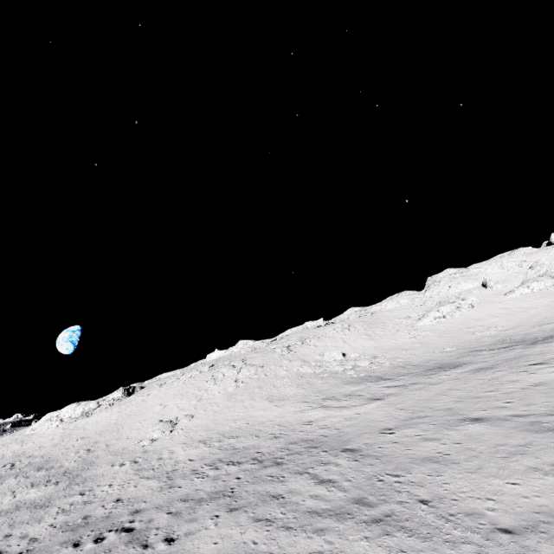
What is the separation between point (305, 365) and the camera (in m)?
35.8

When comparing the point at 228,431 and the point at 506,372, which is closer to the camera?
the point at 506,372

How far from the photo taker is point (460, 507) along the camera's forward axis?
8711 millimetres

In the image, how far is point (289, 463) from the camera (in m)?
14.5

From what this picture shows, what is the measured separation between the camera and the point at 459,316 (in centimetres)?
4491

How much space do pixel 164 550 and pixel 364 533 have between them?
7.19 metres

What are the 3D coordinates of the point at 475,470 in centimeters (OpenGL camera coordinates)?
(736, -717, -1027)

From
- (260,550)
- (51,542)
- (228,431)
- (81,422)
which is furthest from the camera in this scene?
(81,422)

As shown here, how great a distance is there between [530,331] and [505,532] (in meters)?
33.3

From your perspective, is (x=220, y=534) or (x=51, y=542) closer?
(x=220, y=534)

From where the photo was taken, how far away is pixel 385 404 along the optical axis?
19891 mm

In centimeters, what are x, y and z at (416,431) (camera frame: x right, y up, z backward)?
(730, -807, -1447)

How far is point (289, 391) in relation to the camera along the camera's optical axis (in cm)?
2961

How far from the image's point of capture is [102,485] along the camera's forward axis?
61.7ft

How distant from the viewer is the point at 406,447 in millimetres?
13078

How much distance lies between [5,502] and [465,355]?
1606 inches

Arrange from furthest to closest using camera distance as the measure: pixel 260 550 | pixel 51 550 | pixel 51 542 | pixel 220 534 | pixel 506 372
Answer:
pixel 506 372 → pixel 51 542 → pixel 51 550 → pixel 220 534 → pixel 260 550

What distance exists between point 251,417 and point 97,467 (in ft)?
42.2

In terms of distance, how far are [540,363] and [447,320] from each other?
86.7 feet

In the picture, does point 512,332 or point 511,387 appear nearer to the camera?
point 511,387

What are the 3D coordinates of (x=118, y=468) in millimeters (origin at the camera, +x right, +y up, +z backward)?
(-12159, -14677, -21203)

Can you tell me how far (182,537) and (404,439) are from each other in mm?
10738

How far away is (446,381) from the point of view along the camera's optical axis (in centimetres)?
2170
